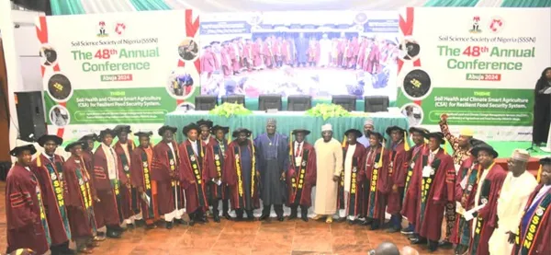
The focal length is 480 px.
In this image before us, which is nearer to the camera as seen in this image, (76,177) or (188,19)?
(76,177)

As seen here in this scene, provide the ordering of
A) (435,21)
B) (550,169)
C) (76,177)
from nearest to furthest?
(550,169)
(76,177)
(435,21)

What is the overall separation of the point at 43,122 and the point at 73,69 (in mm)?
1230

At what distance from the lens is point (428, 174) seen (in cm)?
577

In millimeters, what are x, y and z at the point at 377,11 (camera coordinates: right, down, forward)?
(2017, -2279, 9430)

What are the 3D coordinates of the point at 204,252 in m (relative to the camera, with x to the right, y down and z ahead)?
(-0.88, 1.54, 5.90)

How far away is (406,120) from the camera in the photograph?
7.11m

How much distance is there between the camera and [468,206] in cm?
518

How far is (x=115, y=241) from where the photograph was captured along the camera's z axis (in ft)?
20.6

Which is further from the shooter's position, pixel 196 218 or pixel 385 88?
pixel 385 88

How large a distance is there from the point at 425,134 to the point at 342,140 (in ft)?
4.48

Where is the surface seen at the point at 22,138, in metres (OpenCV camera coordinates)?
(-4.88, 0.21, 9.23)

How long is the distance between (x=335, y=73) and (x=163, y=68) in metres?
3.49

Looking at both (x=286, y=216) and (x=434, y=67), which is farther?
(x=434, y=67)

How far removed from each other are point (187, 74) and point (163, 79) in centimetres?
55

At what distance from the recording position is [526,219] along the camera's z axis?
4.32 meters

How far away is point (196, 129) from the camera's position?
674 cm

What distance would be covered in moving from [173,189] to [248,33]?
13.6 feet

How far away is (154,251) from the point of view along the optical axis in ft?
19.5

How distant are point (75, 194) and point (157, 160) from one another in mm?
1213

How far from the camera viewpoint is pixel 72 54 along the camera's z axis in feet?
32.3

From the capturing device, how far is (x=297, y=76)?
986cm

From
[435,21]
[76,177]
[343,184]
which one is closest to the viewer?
[76,177]
